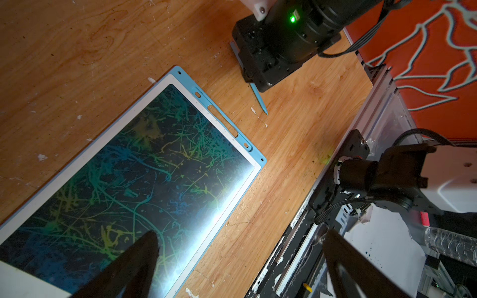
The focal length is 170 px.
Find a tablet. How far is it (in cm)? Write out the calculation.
Position in the image: (164, 175)
Opposite edges: (76, 157), (187, 276)
Apparent span = √((187 − 76)² + (276 − 157)²) = 163 px
Physical span ≈ 19.2 cm
Depth = focal length × physical span ÷ apparent span = 170 × 19.2 ÷ 163 = 20.0 cm
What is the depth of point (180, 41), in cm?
23.1
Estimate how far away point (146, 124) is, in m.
0.210
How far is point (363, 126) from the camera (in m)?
0.391
